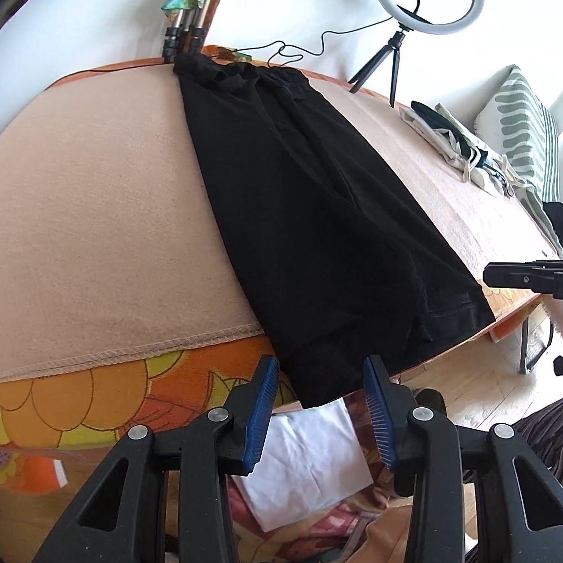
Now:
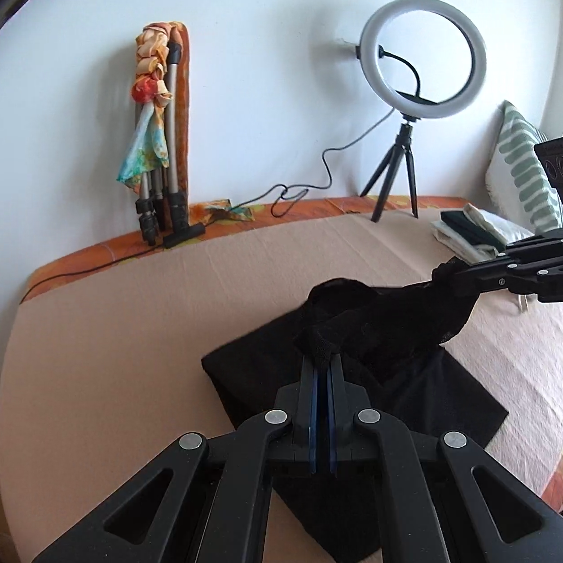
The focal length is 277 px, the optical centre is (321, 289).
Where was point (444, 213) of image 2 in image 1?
[414, 102]
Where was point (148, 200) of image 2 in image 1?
[178, 28]
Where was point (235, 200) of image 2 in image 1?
[241, 51]
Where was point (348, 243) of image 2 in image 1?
[320, 89]
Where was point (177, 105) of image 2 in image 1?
out of view
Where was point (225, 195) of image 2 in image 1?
[235, 46]
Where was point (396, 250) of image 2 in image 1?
[360, 105]
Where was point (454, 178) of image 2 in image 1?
[444, 106]
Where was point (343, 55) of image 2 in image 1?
out of view
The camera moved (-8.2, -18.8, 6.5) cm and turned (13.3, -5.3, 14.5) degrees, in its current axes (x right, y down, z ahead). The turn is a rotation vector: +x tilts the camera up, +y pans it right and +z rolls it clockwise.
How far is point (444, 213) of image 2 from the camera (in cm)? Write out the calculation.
In image 1: (414, 102)
Lens distortion: too large to triangulate
Estimated depth ≈ 48.7 cm
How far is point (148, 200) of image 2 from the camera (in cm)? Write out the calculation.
In image 1: (178, 28)
Lens distortion: too large to triangulate
Estimated depth ≈ 32.1 cm
